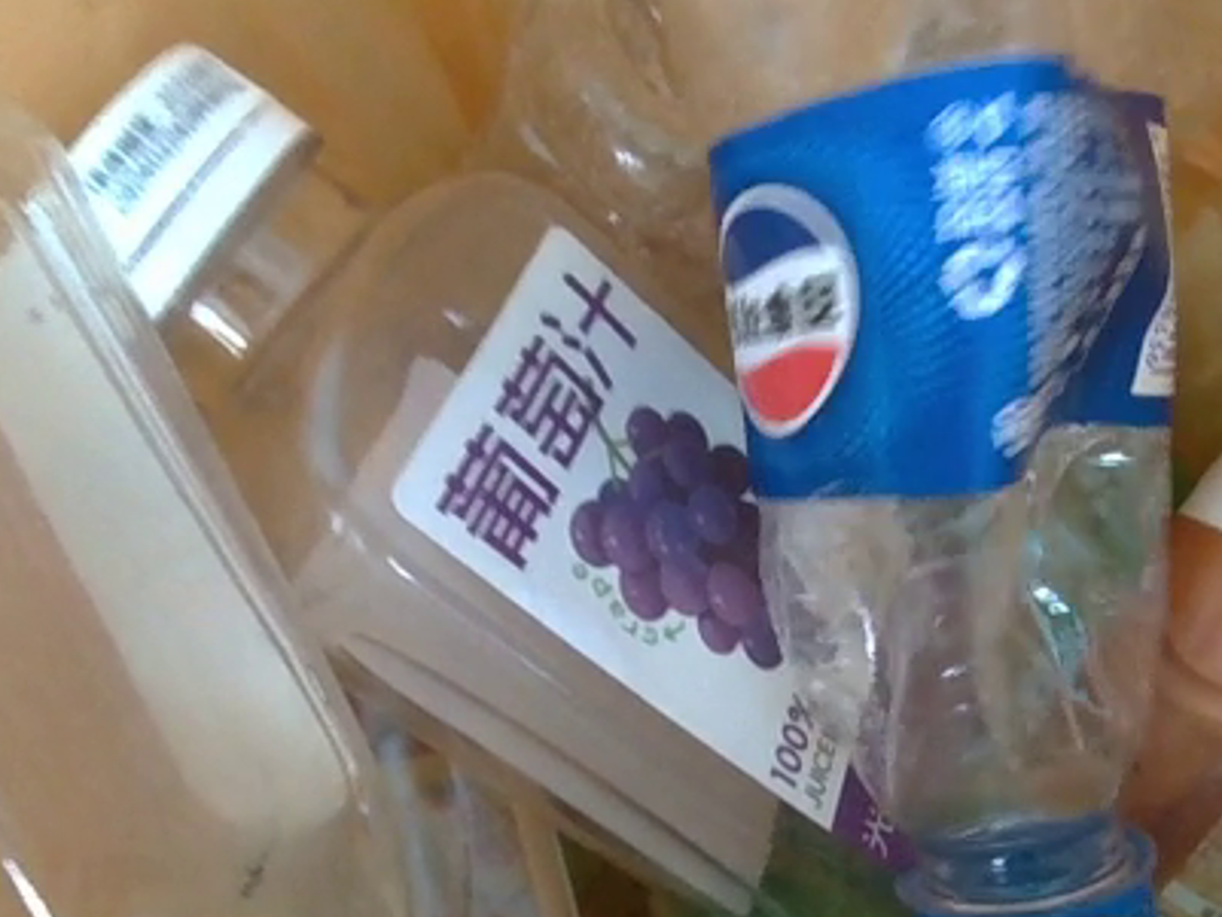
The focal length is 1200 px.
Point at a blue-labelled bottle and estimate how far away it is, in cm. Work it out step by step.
Location: (909, 13)
Endpoints: (752, 441), (1169, 417)
Apparent size = sqrt((1169 - 752)**2 + (441 - 417)**2) = 418 px
Actual size ~ 4.5 cm
Distance from the camera = focal length * actual size / apparent size = 1200 * 4.5 / 418 = 12.9 cm
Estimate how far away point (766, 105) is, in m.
0.129
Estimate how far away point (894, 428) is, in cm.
12.5
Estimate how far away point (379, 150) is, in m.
0.204
